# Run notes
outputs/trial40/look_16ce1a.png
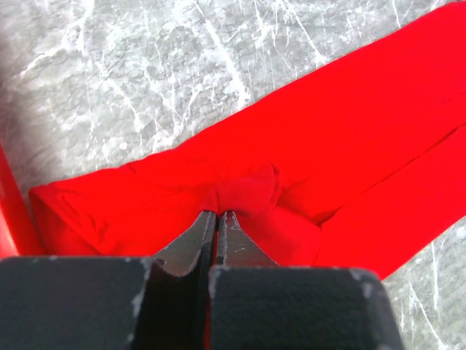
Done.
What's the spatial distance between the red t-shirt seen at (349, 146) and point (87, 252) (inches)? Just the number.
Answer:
12.1
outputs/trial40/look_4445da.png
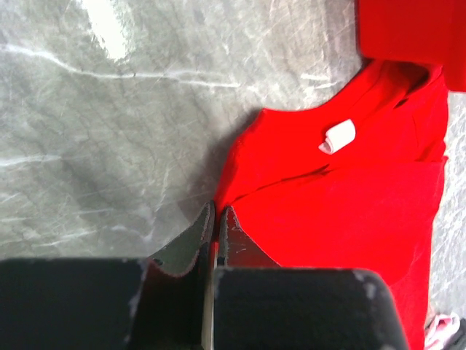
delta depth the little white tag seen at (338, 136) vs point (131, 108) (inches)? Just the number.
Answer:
2.5
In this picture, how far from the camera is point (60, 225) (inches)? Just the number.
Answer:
5.5
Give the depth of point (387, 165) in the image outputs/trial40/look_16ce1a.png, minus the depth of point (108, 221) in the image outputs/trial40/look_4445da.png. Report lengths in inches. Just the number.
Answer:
8.0
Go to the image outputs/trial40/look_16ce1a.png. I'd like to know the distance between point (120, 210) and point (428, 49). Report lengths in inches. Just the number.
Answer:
17.0
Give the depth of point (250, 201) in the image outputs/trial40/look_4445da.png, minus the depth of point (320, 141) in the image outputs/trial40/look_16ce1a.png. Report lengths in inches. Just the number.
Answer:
-5.9
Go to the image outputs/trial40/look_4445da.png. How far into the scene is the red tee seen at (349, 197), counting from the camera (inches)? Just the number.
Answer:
9.4
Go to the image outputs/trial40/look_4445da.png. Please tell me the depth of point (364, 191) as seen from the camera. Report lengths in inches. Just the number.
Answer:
9.7
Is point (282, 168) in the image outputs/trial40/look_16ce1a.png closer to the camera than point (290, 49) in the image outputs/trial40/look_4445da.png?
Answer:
nope
